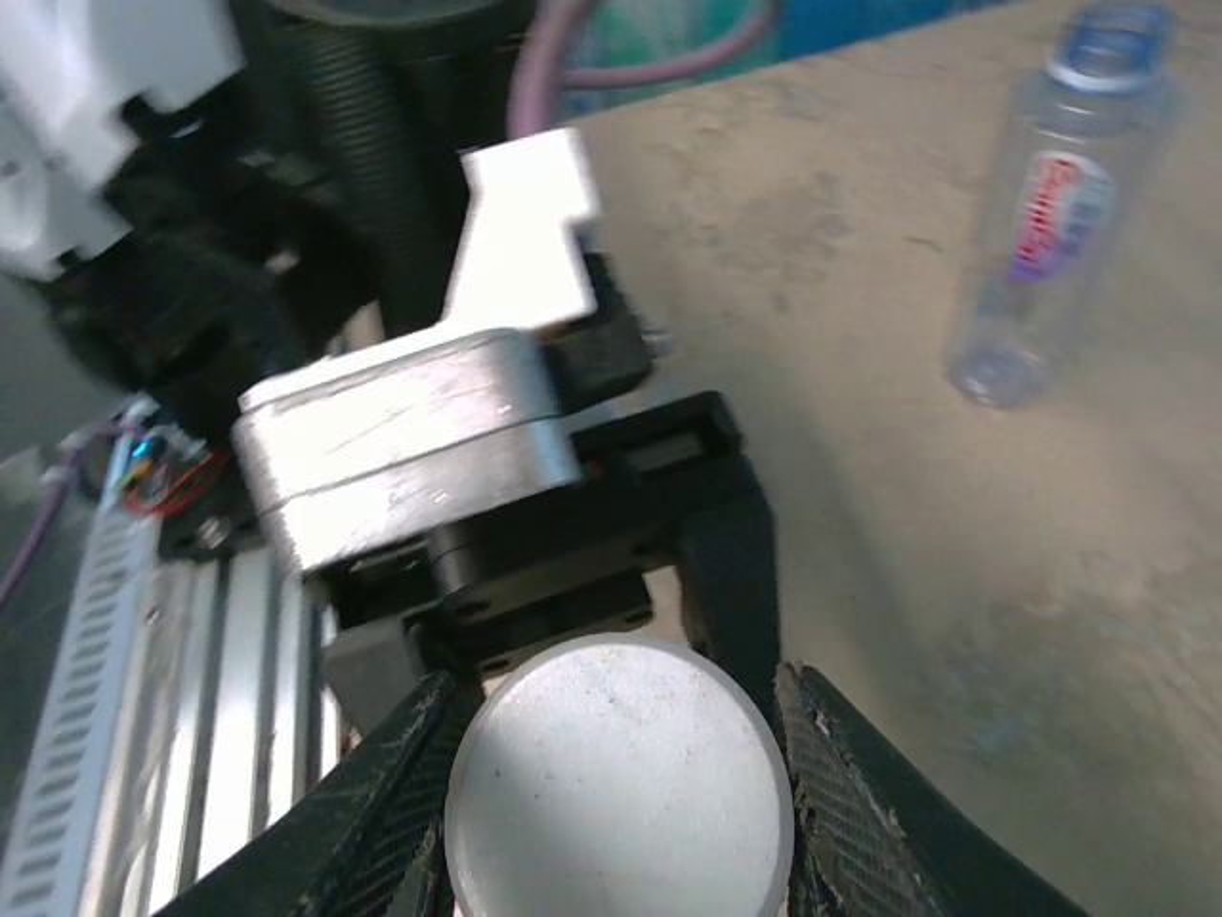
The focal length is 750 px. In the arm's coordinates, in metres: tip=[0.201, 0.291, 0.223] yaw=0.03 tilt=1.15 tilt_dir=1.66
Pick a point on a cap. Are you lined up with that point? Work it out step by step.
Cap: at (1110, 52)
Where the gripper would land if lowered vertically: (622, 709)
Gap right in the picture ~ 0.162 m
Gap up in the picture ~ 0.229 m
Picture right, in the arm's axes = (cos(yaw), sin(yaw)) = (cos(0.03), sin(0.03)) = (1.000, 0.030)
Picture up, in the arm's axes = (-sin(yaw), cos(yaw)) = (-0.030, 1.000)
Move = gap right * picture right + gap up * picture up = 0.162 * (1.000, 0.030) + 0.229 * (-0.030, 1.000) = (0.155, 0.234) m
Goal = tip + move = (0.201, 0.291) + (0.155, 0.234) = (0.356, 0.525) m
Distance to move = sqrt(0.155**2 + 0.234**2) = 0.281 m
Lined up (within 0.02 m)? 0.281 >= 0.02, so no
